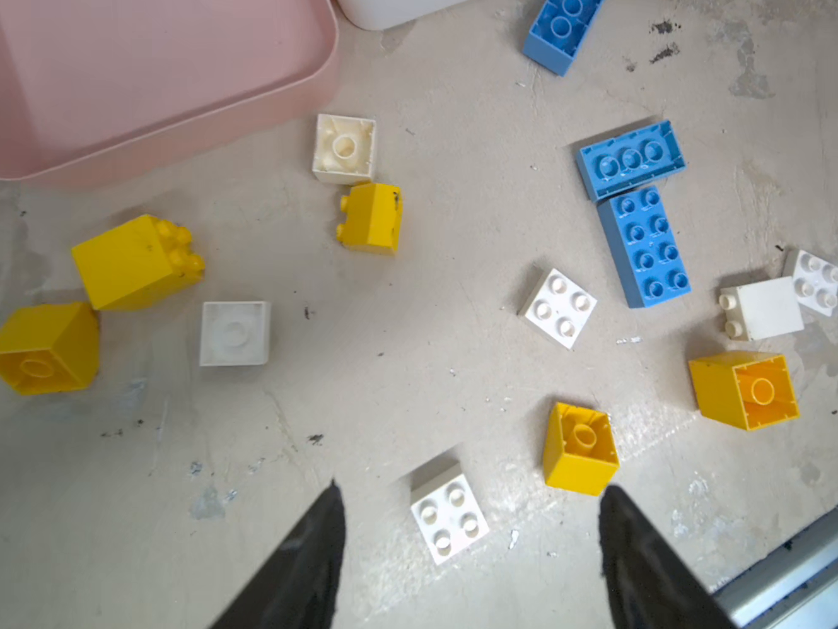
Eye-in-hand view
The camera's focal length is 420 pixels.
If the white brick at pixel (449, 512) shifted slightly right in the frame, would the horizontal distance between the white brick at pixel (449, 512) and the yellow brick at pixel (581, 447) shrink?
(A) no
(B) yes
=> (B)
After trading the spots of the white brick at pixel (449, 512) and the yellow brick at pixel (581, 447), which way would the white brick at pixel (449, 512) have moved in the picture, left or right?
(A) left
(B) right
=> (B)
